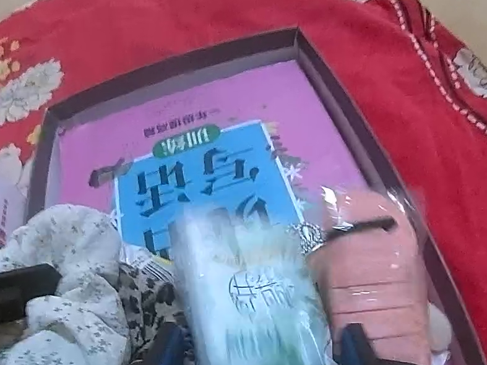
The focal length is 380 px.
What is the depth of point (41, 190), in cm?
24.4
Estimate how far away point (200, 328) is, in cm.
12.8
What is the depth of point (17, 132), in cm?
31.7
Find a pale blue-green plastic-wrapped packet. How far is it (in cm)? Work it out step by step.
Position in the image: (257, 322)
Endpoints: (188, 322), (320, 301)
Span in pixels = sqrt((320 - 188)^2 + (322 - 301)^2) = 134 px
Physical span: about 4.7 cm
Depth = focal length * physical span / span in pixels = 380 * 4.7 / 134 = 13.3 cm
